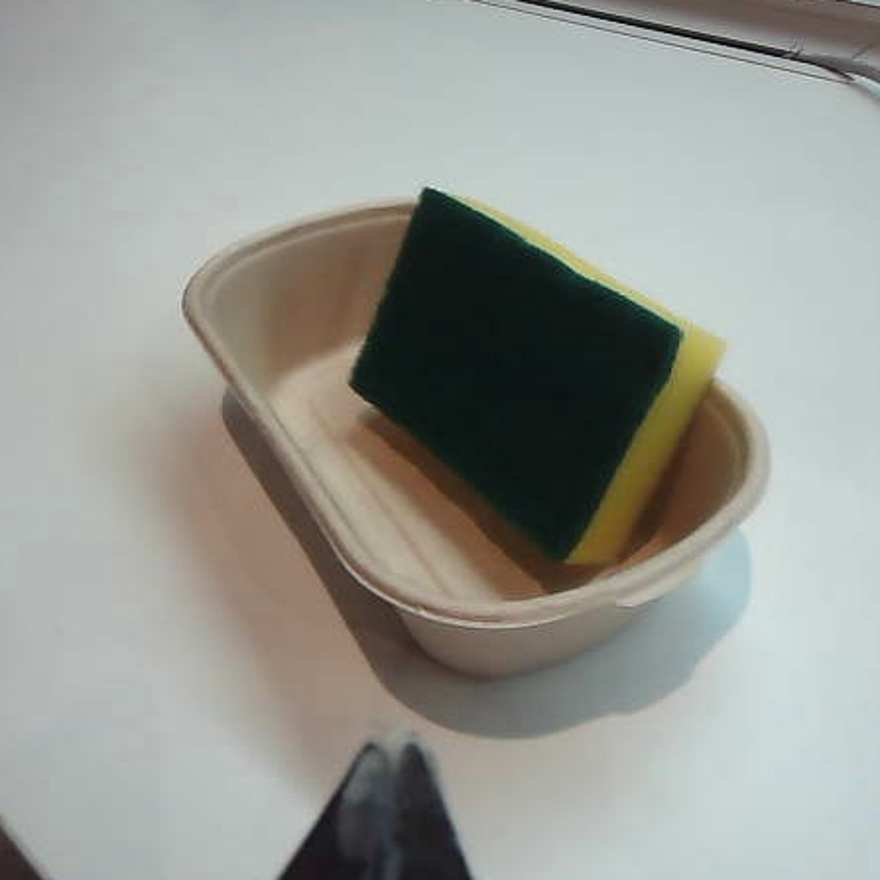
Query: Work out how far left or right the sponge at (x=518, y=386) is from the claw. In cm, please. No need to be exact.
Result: That's 2 centimetres to the right.
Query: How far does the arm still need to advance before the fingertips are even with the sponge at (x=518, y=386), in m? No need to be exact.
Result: Roughly 0.14 metres ahead of the tips.
